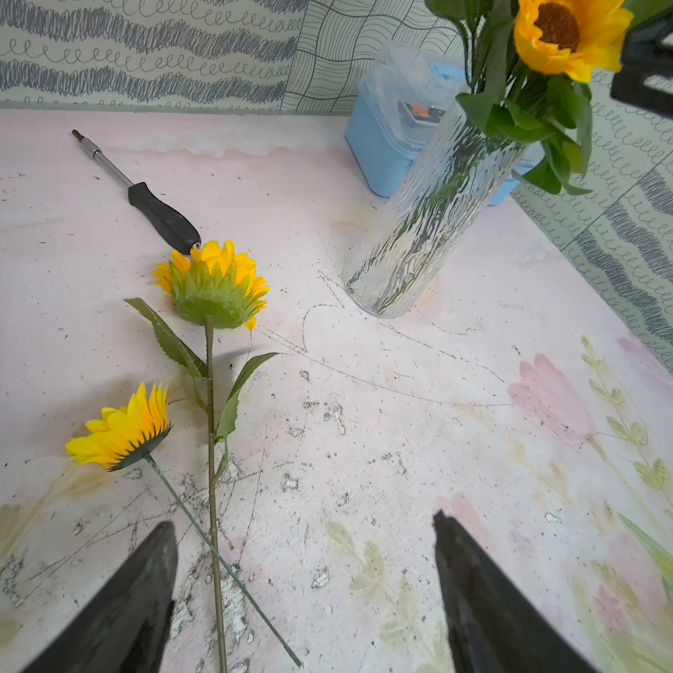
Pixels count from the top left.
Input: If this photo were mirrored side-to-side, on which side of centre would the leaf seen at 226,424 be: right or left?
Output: right
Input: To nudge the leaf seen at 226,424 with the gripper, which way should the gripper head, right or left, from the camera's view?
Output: left
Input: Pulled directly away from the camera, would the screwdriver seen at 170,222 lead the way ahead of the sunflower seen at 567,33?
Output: yes
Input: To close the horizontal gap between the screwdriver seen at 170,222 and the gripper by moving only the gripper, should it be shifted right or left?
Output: left
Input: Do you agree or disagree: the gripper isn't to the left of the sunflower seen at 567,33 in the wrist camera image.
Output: disagree
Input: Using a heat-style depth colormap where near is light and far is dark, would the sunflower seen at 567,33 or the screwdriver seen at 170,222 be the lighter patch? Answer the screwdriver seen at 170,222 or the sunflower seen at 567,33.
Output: the sunflower
